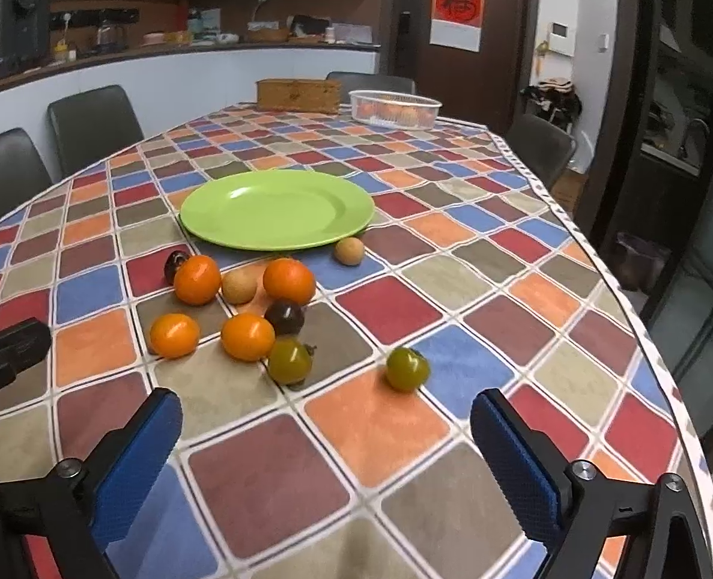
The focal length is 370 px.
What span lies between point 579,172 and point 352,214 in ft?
6.239

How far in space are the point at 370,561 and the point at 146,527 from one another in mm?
112

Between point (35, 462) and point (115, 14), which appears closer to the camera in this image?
point (35, 462)

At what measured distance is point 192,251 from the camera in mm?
341

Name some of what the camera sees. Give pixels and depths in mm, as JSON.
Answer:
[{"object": "wicker box", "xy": [298, 94], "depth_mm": 993}, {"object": "empty green plate", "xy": [276, 208], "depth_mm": 423}]

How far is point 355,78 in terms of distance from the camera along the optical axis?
130.1cm

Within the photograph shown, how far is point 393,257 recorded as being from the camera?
36.5 cm

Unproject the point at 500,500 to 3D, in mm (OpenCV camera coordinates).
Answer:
(83, 117, 172)

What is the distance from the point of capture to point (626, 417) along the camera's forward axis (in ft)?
0.717

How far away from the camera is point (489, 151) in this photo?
2.726 feet

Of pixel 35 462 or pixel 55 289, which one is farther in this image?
pixel 55 289

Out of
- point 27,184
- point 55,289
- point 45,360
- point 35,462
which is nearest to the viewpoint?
point 35,462

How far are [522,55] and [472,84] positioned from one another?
0.422 metres

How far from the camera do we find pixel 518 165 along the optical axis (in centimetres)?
74.1

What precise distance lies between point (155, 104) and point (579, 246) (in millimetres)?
1655

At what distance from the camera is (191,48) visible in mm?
1447

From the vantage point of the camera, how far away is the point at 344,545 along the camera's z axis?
148 millimetres

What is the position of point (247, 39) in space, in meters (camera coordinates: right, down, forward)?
(-0.662, -1.589, 1.884)
